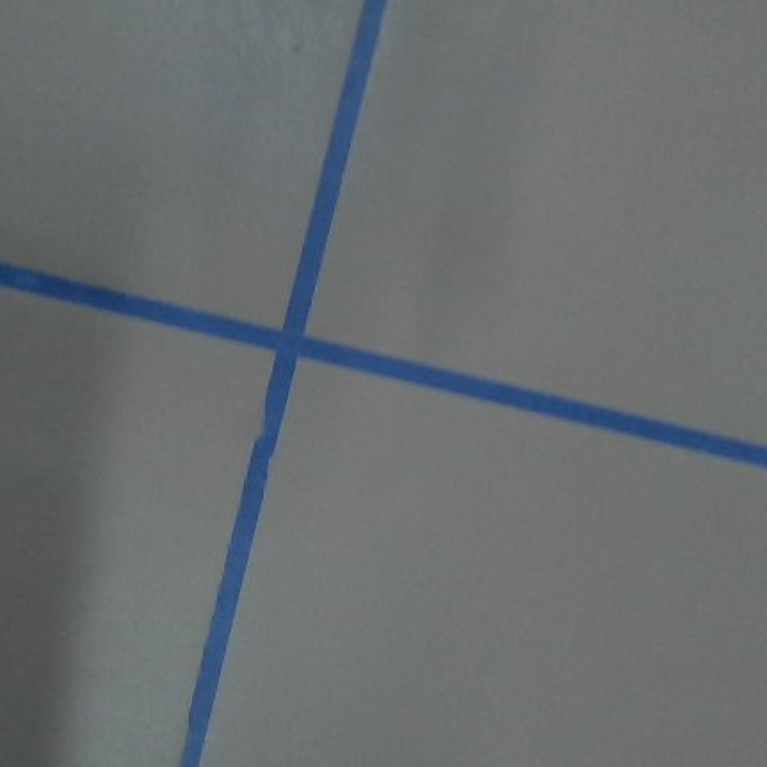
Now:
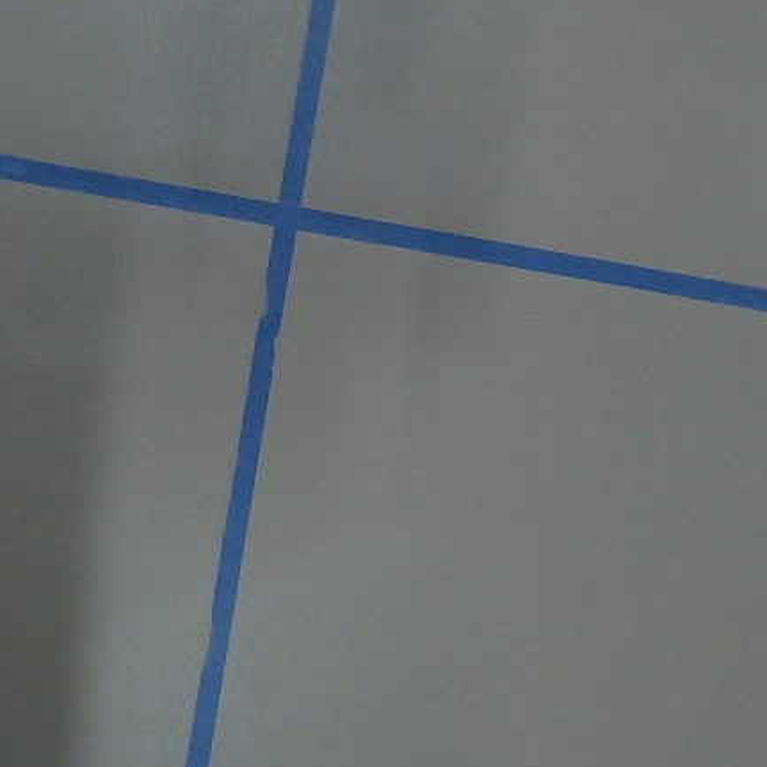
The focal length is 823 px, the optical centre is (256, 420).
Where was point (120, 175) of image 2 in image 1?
[129, 292]
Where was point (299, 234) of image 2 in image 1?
[300, 359]
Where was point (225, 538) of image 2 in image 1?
[206, 649]
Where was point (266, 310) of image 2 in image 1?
[262, 431]
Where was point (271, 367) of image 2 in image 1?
[263, 487]
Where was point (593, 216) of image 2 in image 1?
[585, 360]
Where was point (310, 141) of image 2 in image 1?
[317, 271]
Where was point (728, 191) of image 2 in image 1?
[717, 344]
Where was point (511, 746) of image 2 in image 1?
out of view
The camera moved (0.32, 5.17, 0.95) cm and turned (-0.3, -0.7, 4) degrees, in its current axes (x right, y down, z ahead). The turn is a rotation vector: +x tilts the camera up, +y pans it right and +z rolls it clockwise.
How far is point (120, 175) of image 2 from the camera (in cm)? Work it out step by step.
Match in image 1: (129, 292)
Lens distortion: small
Without the rotation = (129, 292) rotated by (0.3, 0.7, -4) degrees = (130, 297)
Parallax in y = 297 - 175 = 122 px
Pixels from centre = 297 - 420 = -123 px
Depth = (focal length · move down - pixels from centre · move ahead) / parallax = (823 · 5.17 - (-123) · 0.95) / 122 = (4254.91 - (-116.85)) / 122 = 4371.76 / 122 = 35.8 cm
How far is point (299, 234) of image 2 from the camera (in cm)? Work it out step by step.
Match in image 1: (300, 359)
Lens distortion: small
Without the rotation = (300, 359) rotated by (0.3, 0.7, -4) degrees = (306, 351)
Parallax in y = 351 - 234 = 117 px
Pixels from centre = 351 - 420 = -69 px
Depth = (focal length · move down - pixels from centre · move ahead) / parallax = (823 · 5.17 - (-69) · 0.95) / 117 = (4254.91 - (-65.55)) / 117 = 4320.46 / 117 = 36.9 cm
